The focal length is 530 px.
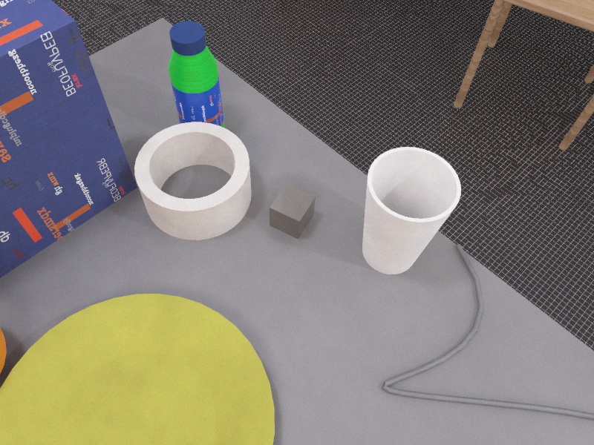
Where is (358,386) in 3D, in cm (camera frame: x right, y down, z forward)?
(4.9, 13.0, 41.9)

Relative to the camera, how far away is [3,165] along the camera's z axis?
15.18 inches

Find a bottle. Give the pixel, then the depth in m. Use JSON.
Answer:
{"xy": [194, 76], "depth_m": 0.469}

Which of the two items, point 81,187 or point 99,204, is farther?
point 99,204

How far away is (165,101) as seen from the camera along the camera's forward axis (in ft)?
1.89

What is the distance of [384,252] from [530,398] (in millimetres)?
162

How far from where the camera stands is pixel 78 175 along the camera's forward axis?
0.45 meters

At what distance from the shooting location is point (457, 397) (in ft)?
1.35

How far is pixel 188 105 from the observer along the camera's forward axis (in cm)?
49.7

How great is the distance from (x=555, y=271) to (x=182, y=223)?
137.9 cm

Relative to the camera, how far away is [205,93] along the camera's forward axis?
487 millimetres

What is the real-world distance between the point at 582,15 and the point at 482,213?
60.7cm

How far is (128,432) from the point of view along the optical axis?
15.36 inches

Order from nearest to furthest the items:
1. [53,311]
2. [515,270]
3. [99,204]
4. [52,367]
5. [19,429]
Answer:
[19,429] < [52,367] < [53,311] < [99,204] < [515,270]

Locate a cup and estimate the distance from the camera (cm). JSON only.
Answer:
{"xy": [408, 195], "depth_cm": 45.5}

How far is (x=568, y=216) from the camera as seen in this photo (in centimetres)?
164.5

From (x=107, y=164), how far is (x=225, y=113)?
6.11 inches

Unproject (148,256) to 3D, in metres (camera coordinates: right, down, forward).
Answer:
(-0.133, 0.030, 0.474)

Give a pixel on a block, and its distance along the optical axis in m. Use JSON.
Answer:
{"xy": [292, 211], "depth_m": 0.469}

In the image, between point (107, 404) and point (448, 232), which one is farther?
point (448, 232)
